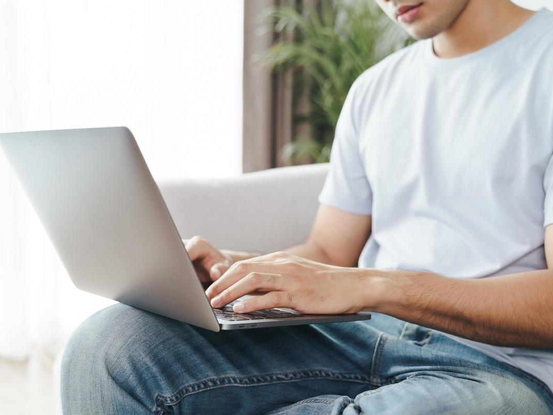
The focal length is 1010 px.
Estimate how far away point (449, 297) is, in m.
1.017
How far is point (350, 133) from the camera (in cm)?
133.5
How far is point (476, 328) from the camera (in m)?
1.021
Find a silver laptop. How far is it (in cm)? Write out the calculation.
Position in the image: (122, 225)
Endpoints: (0, 133), (348, 320)
Apparent size = sqrt((348 - 0)**2 + (320 - 133)**2) = 395 px
Physical size ~ 37.0 cm
Depth = focal length * physical size / apparent size = 1010 * 37.0 / 395 = 94.6 cm
